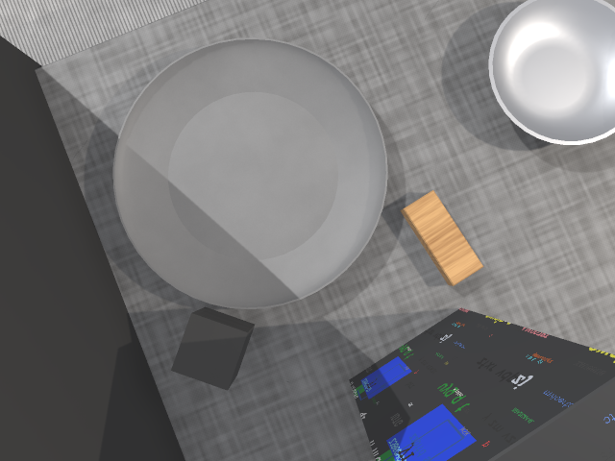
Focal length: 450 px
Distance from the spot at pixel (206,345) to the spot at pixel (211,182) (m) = 0.12 m
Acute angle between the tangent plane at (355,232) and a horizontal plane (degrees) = 27 deg
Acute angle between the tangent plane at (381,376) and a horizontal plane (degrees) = 90 deg
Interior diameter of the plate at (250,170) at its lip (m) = 0.20 m
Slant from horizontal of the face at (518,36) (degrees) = 35 deg
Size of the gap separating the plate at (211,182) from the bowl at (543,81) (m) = 0.09 m
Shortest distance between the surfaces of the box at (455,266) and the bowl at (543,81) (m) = 0.08 m
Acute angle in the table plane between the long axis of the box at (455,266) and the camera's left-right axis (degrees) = 58 deg
